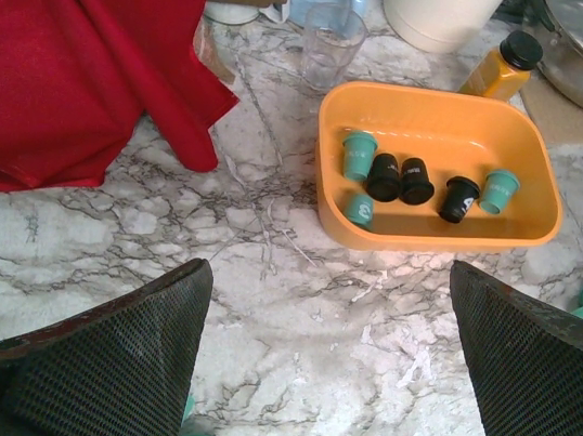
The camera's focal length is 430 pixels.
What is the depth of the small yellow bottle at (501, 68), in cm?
47.8
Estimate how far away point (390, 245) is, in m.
0.367
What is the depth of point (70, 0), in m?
0.250
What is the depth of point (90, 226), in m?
0.354
